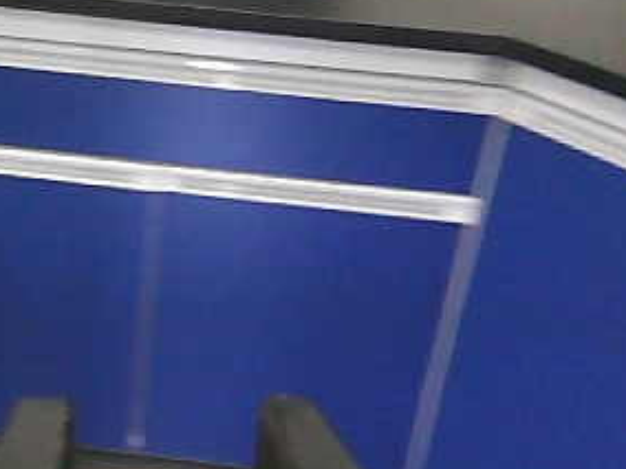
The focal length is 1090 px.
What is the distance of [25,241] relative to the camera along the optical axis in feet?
4.572

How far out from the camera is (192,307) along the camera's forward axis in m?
1.436

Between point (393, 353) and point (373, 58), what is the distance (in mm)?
413

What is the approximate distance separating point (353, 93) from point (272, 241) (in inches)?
8.77

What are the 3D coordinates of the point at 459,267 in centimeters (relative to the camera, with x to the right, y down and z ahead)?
(18.0, 4.1, 139.1)

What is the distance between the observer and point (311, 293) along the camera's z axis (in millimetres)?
1423

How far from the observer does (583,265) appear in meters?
1.269

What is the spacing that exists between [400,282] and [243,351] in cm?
23.2

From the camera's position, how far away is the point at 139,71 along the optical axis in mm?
1277

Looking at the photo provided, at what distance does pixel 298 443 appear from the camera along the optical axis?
108 mm

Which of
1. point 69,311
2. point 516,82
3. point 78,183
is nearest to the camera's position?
point 516,82

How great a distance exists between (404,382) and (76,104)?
574 millimetres

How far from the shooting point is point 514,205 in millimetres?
1312

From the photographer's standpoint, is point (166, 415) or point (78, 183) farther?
point (166, 415)

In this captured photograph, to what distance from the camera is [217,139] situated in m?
1.319

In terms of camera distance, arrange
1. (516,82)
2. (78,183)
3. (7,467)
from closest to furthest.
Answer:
(7,467) < (516,82) < (78,183)

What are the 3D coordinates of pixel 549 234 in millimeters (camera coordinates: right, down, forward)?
(266, -1, 1288)

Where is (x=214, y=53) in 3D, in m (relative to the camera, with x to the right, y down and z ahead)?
(-0.114, -0.212, 1.263)

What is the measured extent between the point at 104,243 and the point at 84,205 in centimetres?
6.0

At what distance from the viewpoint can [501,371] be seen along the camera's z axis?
139.5 cm

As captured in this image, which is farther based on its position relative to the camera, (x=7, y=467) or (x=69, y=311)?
(x=69, y=311)

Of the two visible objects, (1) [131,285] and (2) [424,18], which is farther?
(1) [131,285]

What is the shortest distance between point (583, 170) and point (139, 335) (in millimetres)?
607
